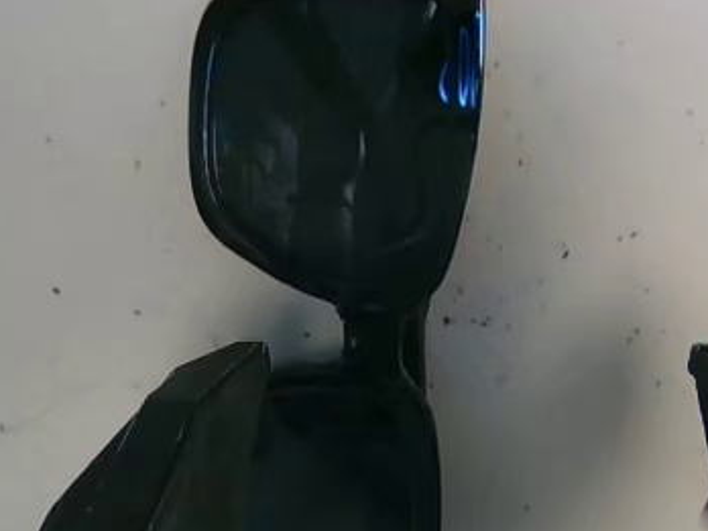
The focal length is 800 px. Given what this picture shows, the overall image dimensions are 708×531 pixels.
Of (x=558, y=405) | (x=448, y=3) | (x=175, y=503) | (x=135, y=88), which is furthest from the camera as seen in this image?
(x=558, y=405)

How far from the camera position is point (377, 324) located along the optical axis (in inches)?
5.59

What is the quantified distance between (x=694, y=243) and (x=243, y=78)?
0.101 m

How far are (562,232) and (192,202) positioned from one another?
0.243 ft

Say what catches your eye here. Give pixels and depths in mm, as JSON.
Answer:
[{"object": "black sunglasses", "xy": [346, 228], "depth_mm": 129}]

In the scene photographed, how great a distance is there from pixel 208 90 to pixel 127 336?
57 mm

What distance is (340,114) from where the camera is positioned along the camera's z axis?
0.126 meters

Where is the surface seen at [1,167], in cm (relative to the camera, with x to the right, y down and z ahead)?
(-6.3, -1.7, 14.7)

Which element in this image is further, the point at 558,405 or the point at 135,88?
the point at 558,405

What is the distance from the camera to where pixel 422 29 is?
12.3 centimetres

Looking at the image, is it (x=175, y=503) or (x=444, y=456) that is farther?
(x=444, y=456)

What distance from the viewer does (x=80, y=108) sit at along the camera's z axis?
0.145 m

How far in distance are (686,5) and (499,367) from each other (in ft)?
0.266

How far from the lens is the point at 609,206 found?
0.162 metres

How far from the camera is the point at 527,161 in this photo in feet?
0.515

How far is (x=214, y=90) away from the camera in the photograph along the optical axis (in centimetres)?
12.7

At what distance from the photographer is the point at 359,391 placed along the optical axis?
0.483 ft

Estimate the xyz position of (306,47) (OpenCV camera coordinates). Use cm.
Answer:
(-0.7, -3.4, 12.5)
